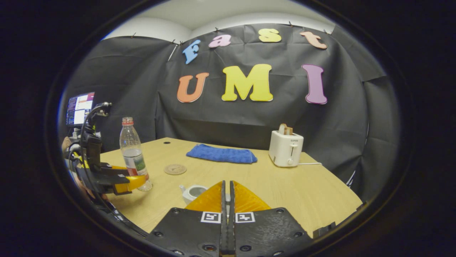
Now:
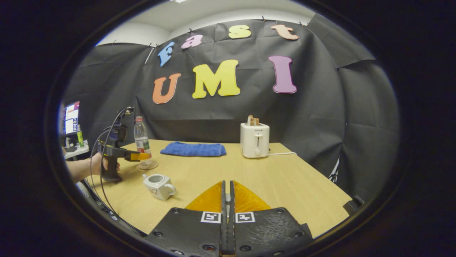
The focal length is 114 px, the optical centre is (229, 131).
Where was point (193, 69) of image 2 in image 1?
[224, 70]
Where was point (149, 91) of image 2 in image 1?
[173, 89]
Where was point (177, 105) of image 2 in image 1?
[204, 105]
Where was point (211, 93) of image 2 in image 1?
[242, 97]
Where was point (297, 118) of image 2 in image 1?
[324, 129]
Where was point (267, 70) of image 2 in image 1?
[300, 78]
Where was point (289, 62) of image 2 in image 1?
[321, 72]
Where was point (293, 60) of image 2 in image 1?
[324, 70]
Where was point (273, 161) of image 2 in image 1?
[302, 171]
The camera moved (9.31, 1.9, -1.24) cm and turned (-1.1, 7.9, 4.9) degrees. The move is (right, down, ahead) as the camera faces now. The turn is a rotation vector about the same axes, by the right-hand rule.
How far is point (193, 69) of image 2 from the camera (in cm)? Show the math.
Same point in image 1: (224, 70)
Lens distortion: too large to triangulate
Depth: about 77.2 cm
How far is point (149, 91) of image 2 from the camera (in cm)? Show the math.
Same point in image 1: (173, 89)
Lens distortion: too large to triangulate
Depth: about 88.0 cm
